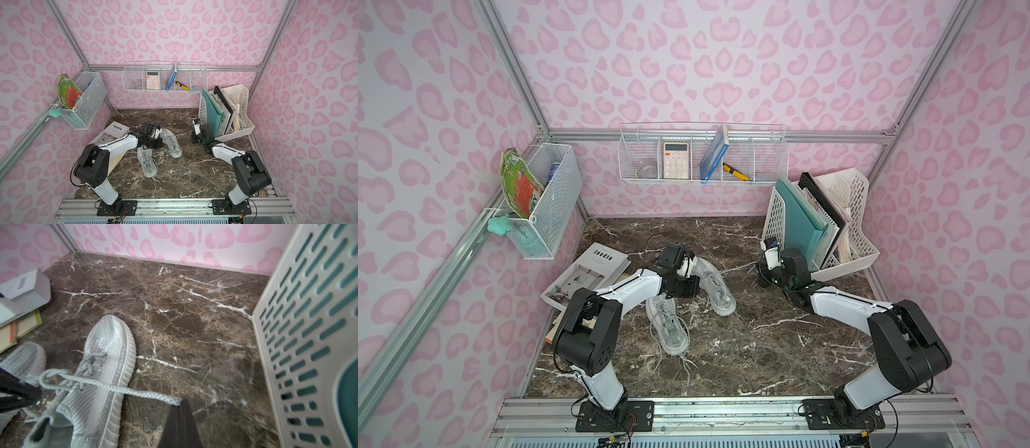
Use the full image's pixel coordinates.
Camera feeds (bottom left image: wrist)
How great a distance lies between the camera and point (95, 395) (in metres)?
0.171

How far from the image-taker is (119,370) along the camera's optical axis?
20.6cm

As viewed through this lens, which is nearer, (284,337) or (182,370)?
(284,337)

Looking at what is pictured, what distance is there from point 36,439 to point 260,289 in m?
0.424

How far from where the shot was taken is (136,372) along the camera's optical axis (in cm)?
23.2

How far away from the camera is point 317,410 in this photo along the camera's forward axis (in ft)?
0.372

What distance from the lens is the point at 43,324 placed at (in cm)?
33.5

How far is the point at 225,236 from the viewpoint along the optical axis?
320 mm

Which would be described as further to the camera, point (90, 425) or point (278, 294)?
point (278, 294)

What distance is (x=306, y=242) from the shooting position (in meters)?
0.128

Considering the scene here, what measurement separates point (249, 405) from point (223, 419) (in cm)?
4.2

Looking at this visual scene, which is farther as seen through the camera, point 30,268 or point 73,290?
point 30,268

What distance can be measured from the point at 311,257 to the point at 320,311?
5.2 centimetres

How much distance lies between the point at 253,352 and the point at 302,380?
91mm

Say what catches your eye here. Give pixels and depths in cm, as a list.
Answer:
- file rack (309, 340): 12.4 cm

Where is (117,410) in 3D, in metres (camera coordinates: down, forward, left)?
(0.103, 0.186, 0.089)

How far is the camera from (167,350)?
0.804ft

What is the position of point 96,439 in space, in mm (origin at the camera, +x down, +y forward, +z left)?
(117, 152, 98)
